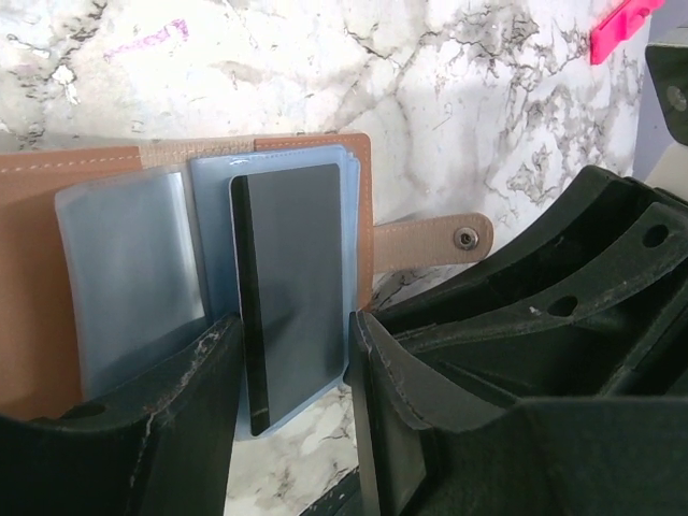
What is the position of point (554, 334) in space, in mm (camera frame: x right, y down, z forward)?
(72, 26, 162)

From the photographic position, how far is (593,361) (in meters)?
0.16

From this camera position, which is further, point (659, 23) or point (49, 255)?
point (659, 23)

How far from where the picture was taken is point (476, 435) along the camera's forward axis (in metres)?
0.04

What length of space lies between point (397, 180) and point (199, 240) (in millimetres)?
112

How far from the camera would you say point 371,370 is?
3.93 inches

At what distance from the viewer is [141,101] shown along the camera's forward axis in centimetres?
12.4

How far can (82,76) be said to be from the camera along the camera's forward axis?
0.11 metres

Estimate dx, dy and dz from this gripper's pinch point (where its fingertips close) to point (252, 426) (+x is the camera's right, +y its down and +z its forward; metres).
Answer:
(-0.016, 0.035, 0.003)

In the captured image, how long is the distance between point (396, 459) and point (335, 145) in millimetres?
124

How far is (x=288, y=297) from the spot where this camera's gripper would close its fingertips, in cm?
1.2

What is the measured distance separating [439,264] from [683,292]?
9.2cm

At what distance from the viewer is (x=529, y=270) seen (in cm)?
18.4

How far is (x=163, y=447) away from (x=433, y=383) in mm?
49

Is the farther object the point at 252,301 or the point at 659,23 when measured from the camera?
the point at 659,23

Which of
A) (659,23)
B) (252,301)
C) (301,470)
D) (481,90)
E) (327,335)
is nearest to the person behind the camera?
(252,301)

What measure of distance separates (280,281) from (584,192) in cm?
12.1

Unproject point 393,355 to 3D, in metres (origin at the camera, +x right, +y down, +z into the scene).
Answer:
(0.011, 0.022, 0.104)

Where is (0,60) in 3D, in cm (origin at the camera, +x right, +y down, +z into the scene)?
(-7.7, -4.4, 10.0)

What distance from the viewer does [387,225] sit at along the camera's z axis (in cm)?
20.5

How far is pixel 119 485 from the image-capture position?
5.4 cm

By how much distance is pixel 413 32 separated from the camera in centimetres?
20.8

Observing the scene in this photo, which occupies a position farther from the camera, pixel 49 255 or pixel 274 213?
pixel 274 213

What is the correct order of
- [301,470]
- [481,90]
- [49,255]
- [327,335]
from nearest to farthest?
[49,255] < [327,335] < [301,470] < [481,90]

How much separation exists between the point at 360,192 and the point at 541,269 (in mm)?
77

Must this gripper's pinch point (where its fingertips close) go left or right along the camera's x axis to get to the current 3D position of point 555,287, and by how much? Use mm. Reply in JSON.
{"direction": "right", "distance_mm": 86}

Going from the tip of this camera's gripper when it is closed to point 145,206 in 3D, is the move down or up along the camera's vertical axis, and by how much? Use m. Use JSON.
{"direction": "up", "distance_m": 0.034}
